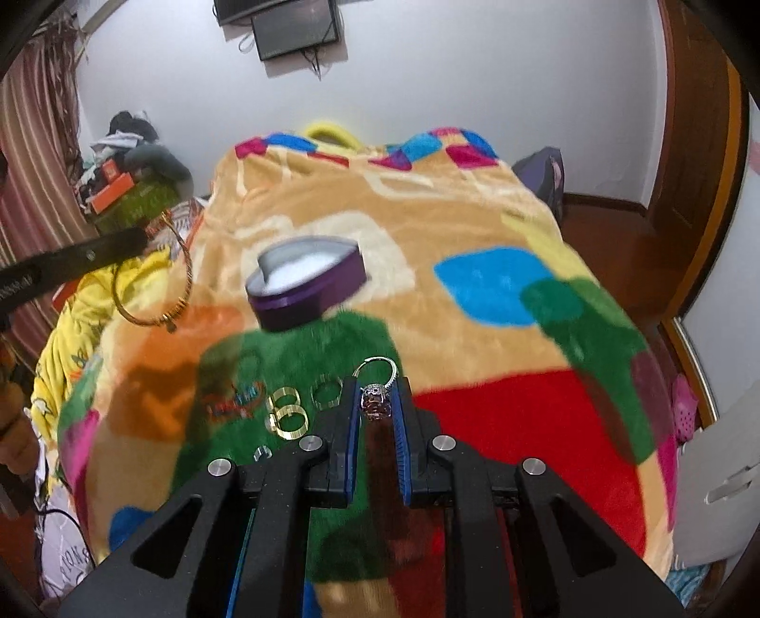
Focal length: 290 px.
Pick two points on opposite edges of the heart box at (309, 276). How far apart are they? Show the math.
Physical size ≈ 9.8 cm
Edges: (248, 299), (362, 257)
Size in the image = √((362 − 248)² + (299 − 257)²) = 121 px
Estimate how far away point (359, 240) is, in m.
0.302
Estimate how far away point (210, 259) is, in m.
0.320
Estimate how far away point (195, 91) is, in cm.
104.6
